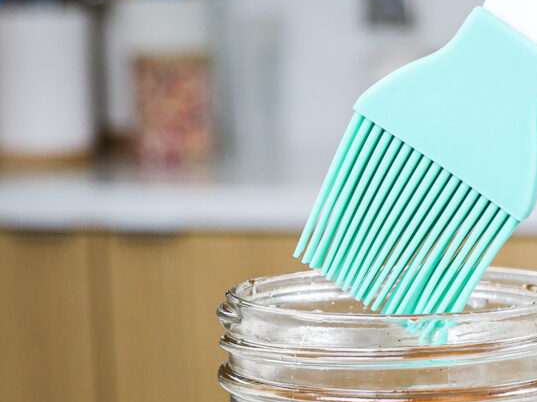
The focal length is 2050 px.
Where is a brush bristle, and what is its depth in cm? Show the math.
Pixel: (399, 227)
Endpoints: (324, 182), (481, 275)
Size in the image = sqrt((481 - 324)**2 + (275 - 182)**2) = 182 px
Real size ~ 4.3 cm
Depth = focal length * real size / size in the image = 2050 * 4.3 / 182 = 48.4 cm
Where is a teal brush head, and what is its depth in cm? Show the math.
Pixel: (435, 172)
Endpoints: (357, 297), (519, 35)
Size in the image = sqrt((519 - 357)**2 + (297 - 35)**2) = 308 px
Real size ~ 7.2 cm
Depth = focal length * real size / size in the image = 2050 * 7.2 / 308 = 47.9 cm
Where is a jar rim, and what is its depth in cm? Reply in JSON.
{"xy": [405, 332], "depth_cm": 48.6}
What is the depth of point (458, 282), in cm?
48.6
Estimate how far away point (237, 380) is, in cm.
51.0
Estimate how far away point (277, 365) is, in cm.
50.0
